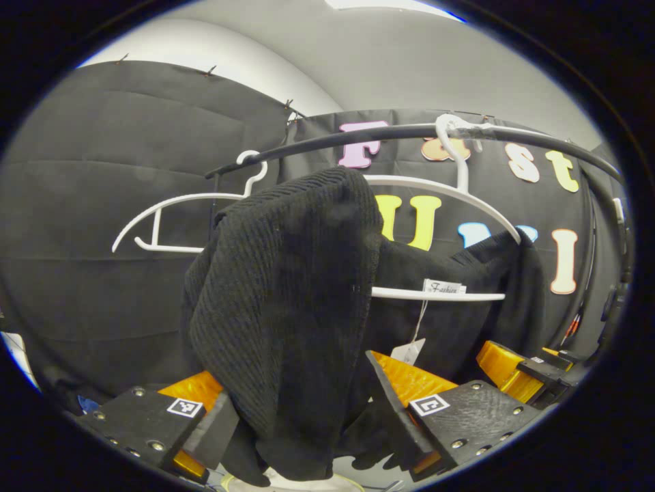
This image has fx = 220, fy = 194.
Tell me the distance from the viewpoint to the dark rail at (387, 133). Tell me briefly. 21.1 cm or so.
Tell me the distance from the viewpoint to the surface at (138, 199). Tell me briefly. 57.7 cm or so.
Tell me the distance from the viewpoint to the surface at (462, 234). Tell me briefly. 80.8 cm or so.
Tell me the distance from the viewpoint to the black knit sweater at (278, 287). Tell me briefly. 11.6 cm or so.
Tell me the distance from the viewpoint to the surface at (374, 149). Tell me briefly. 106.4 cm or so.
